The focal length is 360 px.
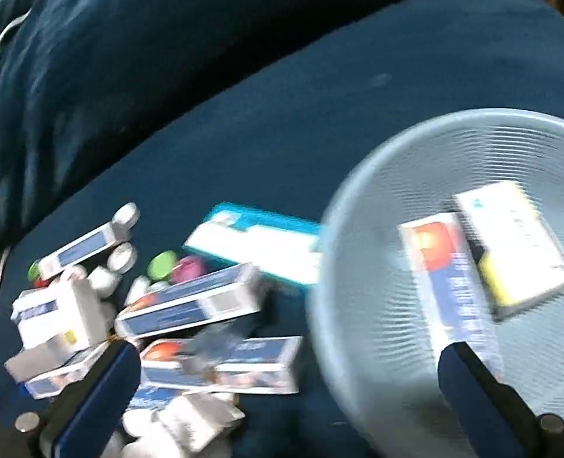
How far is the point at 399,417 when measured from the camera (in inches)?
6.44

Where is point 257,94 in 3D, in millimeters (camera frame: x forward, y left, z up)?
(453, 33, 179)

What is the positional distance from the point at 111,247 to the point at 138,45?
0.26 m

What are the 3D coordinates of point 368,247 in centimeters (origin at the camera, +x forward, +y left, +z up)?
(23.5, -5.8, -1.2)

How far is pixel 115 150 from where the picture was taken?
1.563 ft

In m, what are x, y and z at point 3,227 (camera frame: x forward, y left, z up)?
(0.462, 0.461, 0.010)

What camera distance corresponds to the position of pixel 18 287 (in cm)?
42.8

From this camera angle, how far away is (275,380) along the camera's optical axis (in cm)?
21.4

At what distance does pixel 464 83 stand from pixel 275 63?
264 mm

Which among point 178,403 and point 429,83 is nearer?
point 178,403

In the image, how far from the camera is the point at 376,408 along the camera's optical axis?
0.15m

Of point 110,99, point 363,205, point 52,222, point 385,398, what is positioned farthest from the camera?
point 52,222

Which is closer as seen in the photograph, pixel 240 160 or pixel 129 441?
pixel 129 441

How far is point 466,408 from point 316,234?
19.8 centimetres

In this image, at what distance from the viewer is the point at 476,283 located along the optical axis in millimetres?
205

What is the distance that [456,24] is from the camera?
415 mm

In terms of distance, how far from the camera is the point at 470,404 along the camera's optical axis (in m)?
0.08

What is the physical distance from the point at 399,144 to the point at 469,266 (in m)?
0.10

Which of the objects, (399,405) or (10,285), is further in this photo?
(10,285)

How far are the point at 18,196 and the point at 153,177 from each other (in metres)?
0.24

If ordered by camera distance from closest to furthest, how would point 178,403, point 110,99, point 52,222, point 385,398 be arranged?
point 385,398, point 178,403, point 110,99, point 52,222

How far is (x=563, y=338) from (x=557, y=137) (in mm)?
145

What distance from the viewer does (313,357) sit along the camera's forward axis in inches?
9.68
